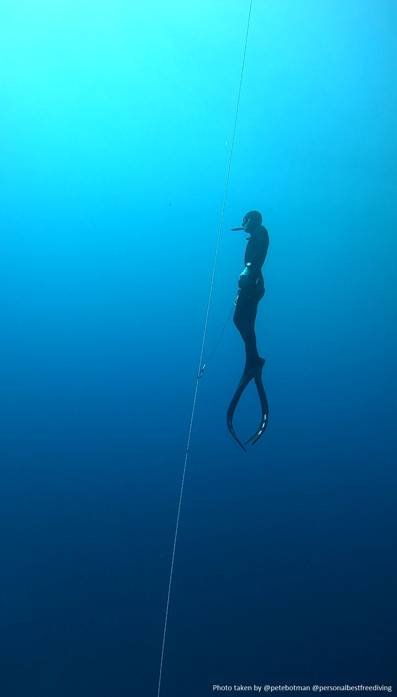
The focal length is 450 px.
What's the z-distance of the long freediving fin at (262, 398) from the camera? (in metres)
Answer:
4.791 m.
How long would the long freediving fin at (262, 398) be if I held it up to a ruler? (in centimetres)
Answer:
101.2 cm.
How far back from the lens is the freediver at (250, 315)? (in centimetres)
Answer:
487.9 cm.
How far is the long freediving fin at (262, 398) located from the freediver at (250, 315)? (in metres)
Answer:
0.906 m.
